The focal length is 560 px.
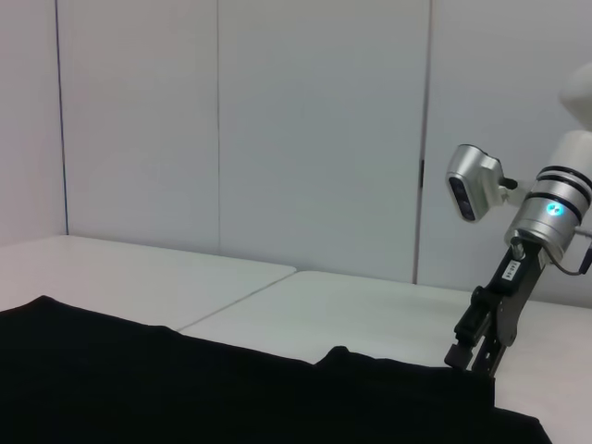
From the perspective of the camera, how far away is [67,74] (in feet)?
3.37

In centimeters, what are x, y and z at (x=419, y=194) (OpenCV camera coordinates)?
(18.4, -4.3, 80.1)

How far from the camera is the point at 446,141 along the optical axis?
0.77 m

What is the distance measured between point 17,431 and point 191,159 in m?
0.59

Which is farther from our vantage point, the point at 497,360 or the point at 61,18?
the point at 61,18

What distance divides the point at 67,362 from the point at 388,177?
0.49 meters

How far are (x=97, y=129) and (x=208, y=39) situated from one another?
28.2 cm

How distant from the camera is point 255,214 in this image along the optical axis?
3.020 ft

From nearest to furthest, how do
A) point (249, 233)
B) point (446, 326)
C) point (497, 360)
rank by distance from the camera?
point (497, 360) → point (446, 326) → point (249, 233)

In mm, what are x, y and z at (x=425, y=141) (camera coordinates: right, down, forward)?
(187, -116, 783)

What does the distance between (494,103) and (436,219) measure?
0.566 feet

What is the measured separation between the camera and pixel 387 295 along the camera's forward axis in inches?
30.60

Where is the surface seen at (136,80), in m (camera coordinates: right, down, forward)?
(-0.261, -0.246, 0.968)

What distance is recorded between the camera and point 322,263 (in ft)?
2.91

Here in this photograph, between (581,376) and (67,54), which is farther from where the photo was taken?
(67,54)

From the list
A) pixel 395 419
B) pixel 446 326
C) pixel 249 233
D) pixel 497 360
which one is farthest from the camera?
pixel 249 233

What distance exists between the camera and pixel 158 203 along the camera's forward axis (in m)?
1.00

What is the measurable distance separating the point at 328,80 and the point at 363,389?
0.49 metres

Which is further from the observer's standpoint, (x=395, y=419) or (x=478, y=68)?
(x=478, y=68)

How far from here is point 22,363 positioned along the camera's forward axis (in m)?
0.54

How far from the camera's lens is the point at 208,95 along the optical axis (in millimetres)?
914

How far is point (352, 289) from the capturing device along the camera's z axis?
0.80m

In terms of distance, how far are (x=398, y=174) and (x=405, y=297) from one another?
6.90 inches
